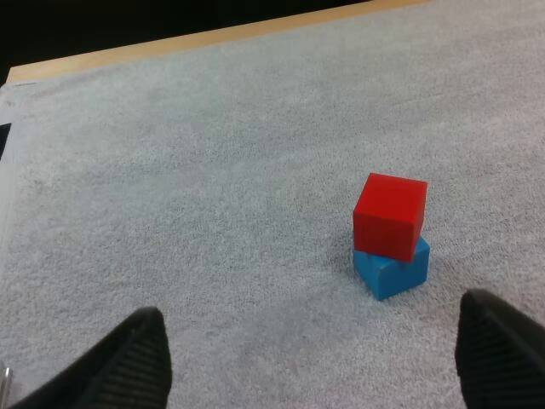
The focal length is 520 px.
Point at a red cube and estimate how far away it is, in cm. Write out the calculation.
Pixel: (388, 212)
Edge pixels: (379, 254), (397, 177)
Span in pixels = √((397 − 379)² + (254 − 177)²) = 79 px
True span ≈ 4.8 cm
Depth = focal length × true span / span in pixels = 520 × 4.8 / 79 = 31.6 cm
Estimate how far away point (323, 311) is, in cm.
33.3
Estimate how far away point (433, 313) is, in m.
0.32
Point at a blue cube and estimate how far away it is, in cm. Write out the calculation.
Pixel: (388, 276)
Edge pixels: (361, 276), (427, 262)
Span in pixels = √((427 − 361)² + (276 − 262)²) = 67 px
True span ≈ 4.4 cm
Depth = focal length × true span / span in pixels = 520 × 4.4 / 67 = 34.1 cm
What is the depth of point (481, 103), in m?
0.47
